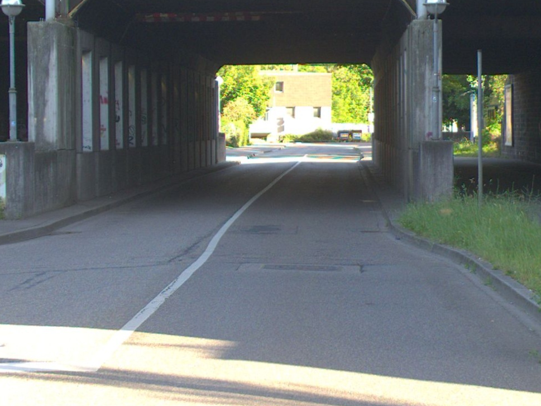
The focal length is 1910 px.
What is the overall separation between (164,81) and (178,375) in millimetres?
44628

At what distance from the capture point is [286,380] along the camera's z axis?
12.5m

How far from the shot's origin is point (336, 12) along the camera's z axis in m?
52.3

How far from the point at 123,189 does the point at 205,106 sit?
979 inches

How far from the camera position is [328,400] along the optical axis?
1162 cm

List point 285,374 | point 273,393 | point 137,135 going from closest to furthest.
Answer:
point 273,393 → point 285,374 → point 137,135

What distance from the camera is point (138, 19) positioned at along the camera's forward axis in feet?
162

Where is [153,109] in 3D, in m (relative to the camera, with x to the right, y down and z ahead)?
(-3.29, -2.62, 53.92)

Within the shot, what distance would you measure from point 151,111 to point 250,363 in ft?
133

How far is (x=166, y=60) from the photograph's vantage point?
187ft

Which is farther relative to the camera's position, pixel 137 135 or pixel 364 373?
pixel 137 135

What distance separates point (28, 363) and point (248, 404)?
2.38 meters

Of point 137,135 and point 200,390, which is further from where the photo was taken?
point 137,135

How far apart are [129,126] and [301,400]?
120 ft

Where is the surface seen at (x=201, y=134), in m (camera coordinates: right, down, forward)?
(-2.55, -2.52, 71.08)

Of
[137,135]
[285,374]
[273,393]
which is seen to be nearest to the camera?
[273,393]

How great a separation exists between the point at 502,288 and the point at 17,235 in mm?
12007

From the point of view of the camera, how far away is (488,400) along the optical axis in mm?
11839

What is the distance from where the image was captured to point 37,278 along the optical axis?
21.8 metres

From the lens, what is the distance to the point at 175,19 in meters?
50.9

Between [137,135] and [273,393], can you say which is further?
[137,135]

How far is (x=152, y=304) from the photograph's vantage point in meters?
17.9

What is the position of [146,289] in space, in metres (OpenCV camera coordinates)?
(-1.27, 0.88, 19.66)
